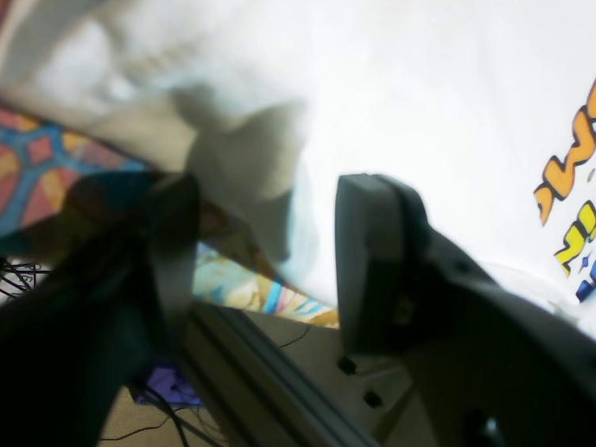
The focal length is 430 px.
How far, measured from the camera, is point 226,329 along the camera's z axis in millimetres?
380

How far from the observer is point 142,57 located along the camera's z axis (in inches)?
3.60

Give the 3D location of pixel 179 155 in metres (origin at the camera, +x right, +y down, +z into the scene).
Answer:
(-0.030, -0.017, 0.106)

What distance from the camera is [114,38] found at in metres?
0.09

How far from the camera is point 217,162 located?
11.3 cm

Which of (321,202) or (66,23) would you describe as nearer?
(66,23)

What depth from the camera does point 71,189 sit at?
0.310 feet

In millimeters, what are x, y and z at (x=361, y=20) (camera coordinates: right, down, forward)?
(18, -58, 123)

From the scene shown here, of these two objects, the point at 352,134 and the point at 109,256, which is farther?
the point at 352,134

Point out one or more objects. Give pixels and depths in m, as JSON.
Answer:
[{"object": "T-shirt", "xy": [399, 58], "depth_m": 0.138}]

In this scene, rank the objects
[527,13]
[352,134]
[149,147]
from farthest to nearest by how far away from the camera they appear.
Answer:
[527,13] → [352,134] → [149,147]

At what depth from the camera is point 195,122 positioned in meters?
0.10

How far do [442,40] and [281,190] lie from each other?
0.08 meters

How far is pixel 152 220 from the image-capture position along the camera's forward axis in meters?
0.08

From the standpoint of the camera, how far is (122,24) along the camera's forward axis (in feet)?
0.28

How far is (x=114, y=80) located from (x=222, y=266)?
0.200 feet

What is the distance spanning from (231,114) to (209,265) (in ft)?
0.15

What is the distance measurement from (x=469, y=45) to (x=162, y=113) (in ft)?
0.39
